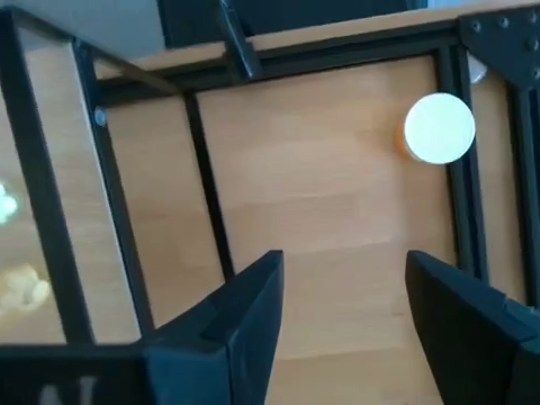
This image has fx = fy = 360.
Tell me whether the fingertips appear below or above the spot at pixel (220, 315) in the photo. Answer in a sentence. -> In the photo, the fingertips are above the spot at pixel (220, 315).
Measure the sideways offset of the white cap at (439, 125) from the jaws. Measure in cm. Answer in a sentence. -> Centering the tool tip on the white cap at (439, 125) calls for a sideways translation of 6.9cm right.
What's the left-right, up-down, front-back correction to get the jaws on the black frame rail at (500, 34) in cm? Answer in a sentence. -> The hand-frame displacement from the fingertips to the black frame rail at (500, 34) is 12.5cm right, 7.7cm up and 19.4cm forward.
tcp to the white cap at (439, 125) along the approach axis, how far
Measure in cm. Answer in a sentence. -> The gripper's remaining advance to be level with the white cap at (439, 125) is 13.9cm.
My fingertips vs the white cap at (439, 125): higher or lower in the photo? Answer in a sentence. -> The fingertips are lower in the photo.
